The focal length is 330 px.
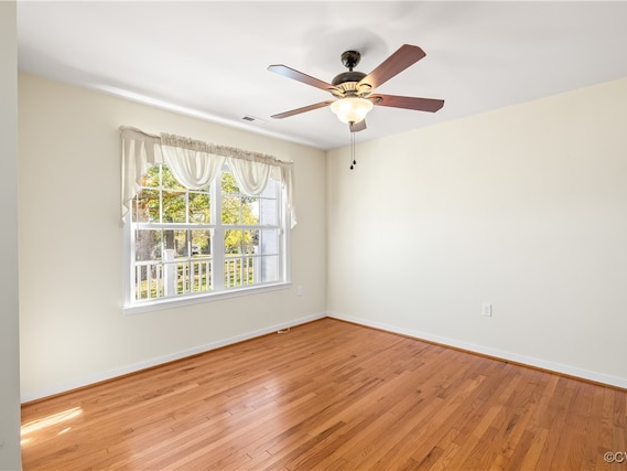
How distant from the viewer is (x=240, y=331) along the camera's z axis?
3.90 meters

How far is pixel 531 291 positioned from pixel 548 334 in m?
0.41

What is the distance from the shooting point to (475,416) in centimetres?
228

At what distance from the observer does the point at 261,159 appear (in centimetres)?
405

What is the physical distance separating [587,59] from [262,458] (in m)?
3.44

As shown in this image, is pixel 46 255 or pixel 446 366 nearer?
pixel 46 255

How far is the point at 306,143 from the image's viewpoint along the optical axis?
14.9 ft

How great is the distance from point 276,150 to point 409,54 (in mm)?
2789

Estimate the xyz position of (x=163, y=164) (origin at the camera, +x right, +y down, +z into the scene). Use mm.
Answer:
(-1479, -699, 3288)

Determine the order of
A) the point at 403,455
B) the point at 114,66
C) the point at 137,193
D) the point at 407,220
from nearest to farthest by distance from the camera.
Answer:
the point at 403,455 < the point at 114,66 < the point at 137,193 < the point at 407,220

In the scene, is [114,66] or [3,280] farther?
[114,66]

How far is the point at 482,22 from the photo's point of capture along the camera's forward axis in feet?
6.35

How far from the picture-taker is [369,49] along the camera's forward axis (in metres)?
2.21

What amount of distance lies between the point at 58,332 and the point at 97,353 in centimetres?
35

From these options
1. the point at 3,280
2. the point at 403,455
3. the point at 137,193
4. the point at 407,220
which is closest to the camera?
the point at 3,280

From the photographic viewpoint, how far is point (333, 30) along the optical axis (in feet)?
6.62

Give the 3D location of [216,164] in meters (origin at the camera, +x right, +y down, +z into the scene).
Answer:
(-1.04, -0.76, 3.58)

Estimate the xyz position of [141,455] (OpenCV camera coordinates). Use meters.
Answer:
(-1.00, 1.28, 1.94)

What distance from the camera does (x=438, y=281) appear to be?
377 cm

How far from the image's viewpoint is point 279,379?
288cm

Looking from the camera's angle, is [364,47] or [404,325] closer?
[364,47]

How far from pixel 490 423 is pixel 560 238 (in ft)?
5.91

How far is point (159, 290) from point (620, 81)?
4502 millimetres
